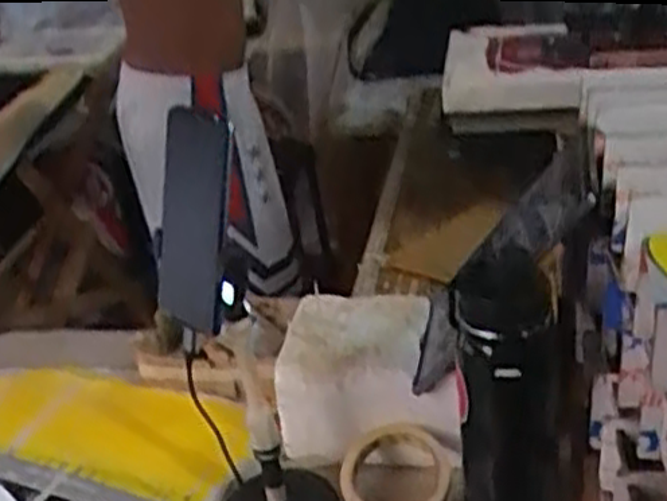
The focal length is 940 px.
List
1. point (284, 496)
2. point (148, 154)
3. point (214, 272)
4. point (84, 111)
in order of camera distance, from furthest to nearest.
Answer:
1. point (84, 111)
2. point (148, 154)
3. point (284, 496)
4. point (214, 272)

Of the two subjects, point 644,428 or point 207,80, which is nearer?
point 644,428

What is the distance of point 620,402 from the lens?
72.5cm

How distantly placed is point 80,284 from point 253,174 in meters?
1.031

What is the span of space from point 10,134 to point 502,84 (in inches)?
42.92

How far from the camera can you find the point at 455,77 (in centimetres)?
189.2

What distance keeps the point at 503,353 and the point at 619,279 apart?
0.106 m

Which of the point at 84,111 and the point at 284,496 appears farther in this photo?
the point at 84,111

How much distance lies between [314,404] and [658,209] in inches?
15.50

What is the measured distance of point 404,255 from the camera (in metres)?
1.473

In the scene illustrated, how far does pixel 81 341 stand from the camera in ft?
3.828

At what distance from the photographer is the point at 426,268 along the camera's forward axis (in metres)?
1.402

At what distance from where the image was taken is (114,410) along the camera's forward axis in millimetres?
1053

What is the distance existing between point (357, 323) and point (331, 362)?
0.203 ft

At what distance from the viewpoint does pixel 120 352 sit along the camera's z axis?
112.7 cm

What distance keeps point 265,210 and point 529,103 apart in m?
0.633

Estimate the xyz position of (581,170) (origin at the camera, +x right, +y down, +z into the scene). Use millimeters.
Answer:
(223, -72, 841)

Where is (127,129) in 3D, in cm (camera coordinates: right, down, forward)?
(-39.4, -23.0, 180.5)

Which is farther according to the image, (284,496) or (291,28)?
(291,28)

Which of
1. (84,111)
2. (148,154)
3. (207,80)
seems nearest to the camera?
(207,80)

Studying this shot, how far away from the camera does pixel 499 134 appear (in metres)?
1.523

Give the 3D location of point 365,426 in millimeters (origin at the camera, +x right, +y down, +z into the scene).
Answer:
(31, 169, 908)

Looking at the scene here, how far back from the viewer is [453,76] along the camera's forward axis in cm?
190.4
